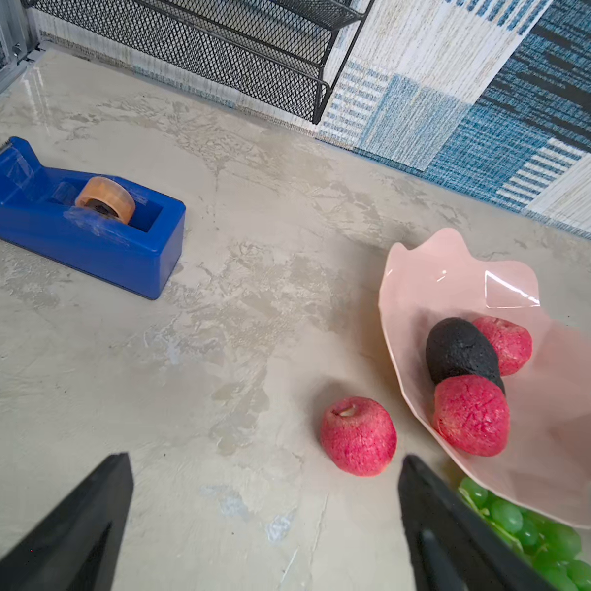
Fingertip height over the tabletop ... 168 mm
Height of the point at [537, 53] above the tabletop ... 177 mm
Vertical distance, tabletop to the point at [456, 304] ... 19 mm
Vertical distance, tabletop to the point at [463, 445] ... 53 mm
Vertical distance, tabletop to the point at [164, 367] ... 0 mm
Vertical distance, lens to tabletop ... 271 mm
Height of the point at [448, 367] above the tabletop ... 43 mm
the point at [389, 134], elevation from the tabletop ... 26 mm
